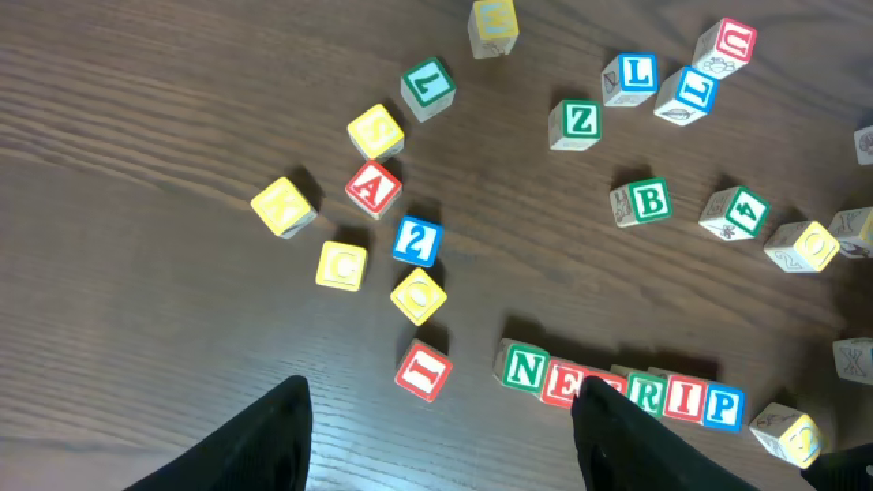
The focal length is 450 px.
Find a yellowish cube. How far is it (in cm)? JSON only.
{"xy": [287, 212], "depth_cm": 30.3}
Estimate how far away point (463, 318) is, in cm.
33.9
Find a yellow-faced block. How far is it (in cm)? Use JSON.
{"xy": [419, 298], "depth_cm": 30.7}
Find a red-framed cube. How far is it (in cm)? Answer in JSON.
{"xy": [374, 188], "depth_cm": 30.9}
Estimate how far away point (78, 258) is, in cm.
31.5
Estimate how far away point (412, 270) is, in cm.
33.8
